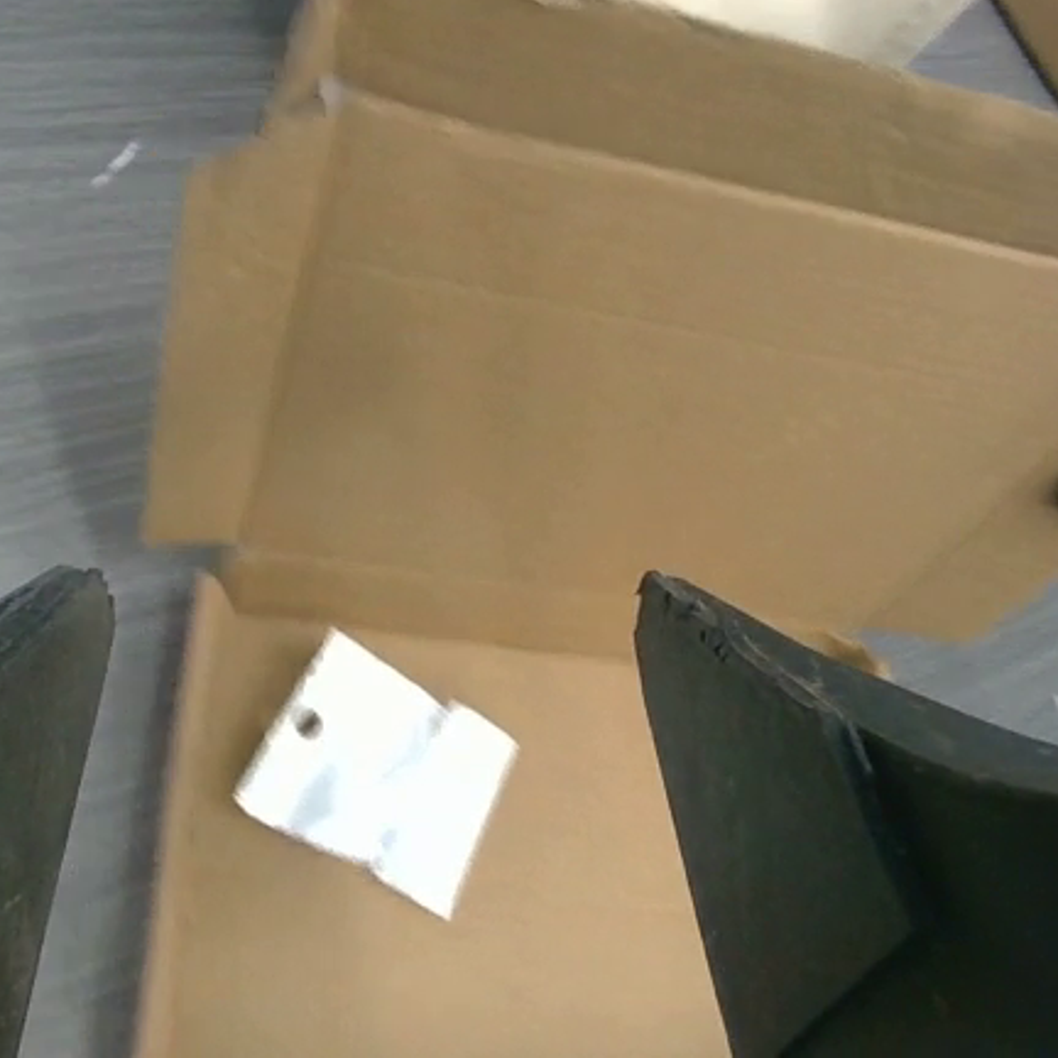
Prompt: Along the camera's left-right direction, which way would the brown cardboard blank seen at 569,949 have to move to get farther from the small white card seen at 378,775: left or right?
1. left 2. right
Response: 2.

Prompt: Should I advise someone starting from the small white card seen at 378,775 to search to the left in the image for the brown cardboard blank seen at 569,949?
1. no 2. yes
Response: 1.

